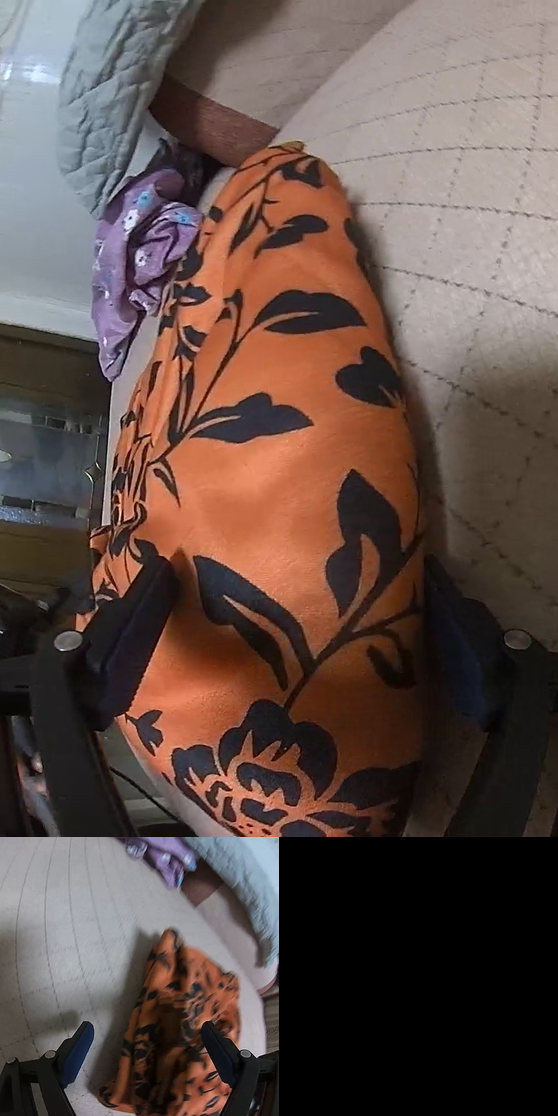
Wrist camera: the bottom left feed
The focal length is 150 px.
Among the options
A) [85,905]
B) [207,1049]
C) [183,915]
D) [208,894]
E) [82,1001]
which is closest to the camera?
[207,1049]

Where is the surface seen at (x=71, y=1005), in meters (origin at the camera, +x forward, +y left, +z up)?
(0.135, 0.066, -0.027)

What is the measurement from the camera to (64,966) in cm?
14.3

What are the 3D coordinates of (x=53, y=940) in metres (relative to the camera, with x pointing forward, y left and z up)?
(0.143, 0.093, 0.039)

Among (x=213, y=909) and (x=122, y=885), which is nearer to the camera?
(x=122, y=885)

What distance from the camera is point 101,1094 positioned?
10.3 cm

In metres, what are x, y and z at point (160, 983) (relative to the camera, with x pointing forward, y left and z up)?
(0.161, -0.023, -0.008)

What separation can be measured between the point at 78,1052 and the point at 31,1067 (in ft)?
0.105

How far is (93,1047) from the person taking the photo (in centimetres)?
13.3

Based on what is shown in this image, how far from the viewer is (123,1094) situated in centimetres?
9.8

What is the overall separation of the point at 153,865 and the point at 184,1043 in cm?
40.9

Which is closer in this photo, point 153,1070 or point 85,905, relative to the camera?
point 153,1070

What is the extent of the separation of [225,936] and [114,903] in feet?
1.610

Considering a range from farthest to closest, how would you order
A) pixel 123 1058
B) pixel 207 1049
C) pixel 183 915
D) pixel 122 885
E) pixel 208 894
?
pixel 208 894
pixel 183 915
pixel 122 885
pixel 123 1058
pixel 207 1049

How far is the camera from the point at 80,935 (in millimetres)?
166

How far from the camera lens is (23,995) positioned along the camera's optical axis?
4.28 inches

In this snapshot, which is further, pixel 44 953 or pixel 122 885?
pixel 122 885

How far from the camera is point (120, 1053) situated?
147 millimetres

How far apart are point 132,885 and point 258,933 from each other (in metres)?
0.502

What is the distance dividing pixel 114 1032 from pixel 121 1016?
0.021 meters

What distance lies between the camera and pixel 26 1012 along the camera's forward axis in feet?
0.346

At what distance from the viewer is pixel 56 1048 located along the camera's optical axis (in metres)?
0.111

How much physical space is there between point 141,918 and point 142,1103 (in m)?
0.252
